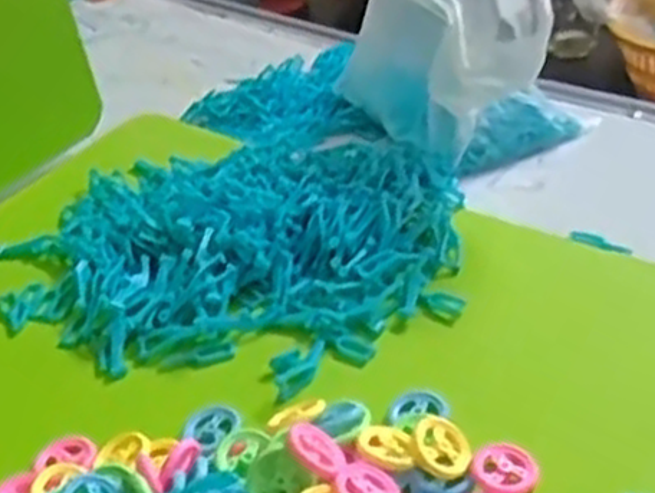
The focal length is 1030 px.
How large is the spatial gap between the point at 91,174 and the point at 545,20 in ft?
1.038

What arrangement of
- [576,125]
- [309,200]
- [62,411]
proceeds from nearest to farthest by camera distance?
[62,411]
[309,200]
[576,125]

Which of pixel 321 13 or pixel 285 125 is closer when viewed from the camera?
pixel 285 125

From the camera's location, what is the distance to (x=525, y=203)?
652mm

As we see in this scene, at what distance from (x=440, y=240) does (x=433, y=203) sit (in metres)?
0.040

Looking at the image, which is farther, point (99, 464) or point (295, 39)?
point (295, 39)

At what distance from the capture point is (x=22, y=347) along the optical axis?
0.595m

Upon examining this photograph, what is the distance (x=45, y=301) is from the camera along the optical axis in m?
0.617

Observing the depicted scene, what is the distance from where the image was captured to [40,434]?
21.66 inches

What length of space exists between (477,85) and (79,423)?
28.5 cm

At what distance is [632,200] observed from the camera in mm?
640

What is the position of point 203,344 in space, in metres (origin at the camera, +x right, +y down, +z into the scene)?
(-0.066, 0.052, 0.568)

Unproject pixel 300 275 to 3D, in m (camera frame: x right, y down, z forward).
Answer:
(-0.015, 0.016, 0.592)

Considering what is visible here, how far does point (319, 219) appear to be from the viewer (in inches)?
23.64

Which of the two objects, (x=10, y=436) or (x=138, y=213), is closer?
(x=10, y=436)

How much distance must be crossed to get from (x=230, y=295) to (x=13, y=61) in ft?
0.885

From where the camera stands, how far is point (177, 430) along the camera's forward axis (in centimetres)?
53.7

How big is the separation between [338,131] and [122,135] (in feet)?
0.497

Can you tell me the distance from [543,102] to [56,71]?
34.0 cm

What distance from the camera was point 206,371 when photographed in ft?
1.830

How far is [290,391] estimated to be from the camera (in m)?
0.532

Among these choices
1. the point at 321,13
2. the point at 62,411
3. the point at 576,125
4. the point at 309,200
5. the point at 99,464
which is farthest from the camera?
the point at 321,13

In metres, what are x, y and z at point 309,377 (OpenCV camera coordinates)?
(-0.009, 0.067, 0.542)
